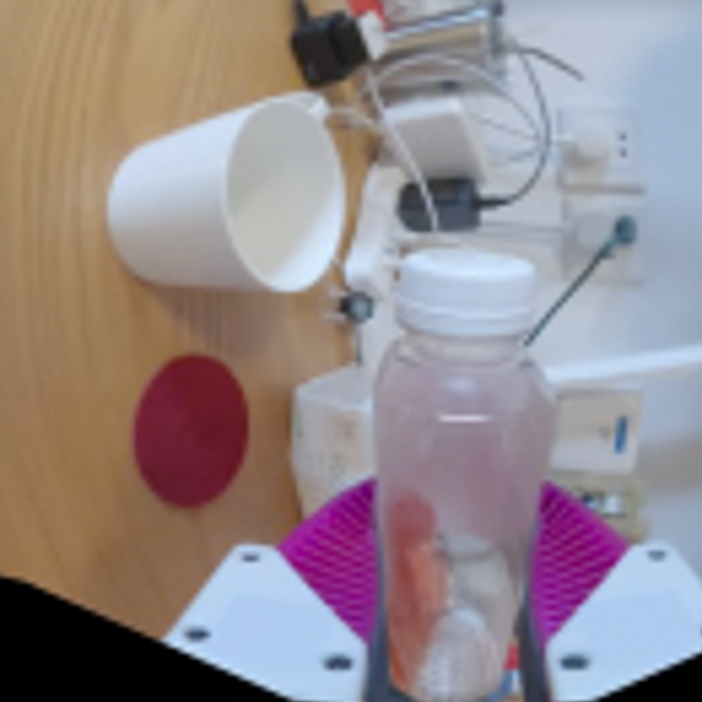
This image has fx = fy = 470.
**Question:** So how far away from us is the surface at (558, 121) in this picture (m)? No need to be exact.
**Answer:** 0.38 m

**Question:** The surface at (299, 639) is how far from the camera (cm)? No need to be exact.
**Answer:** 8 cm

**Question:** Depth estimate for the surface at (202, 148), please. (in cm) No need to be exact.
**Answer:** 15 cm

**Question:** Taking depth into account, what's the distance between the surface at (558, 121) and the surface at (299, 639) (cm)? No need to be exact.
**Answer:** 46 cm

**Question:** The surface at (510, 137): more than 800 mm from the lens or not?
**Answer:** no

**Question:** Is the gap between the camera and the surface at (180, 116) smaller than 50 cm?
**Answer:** yes

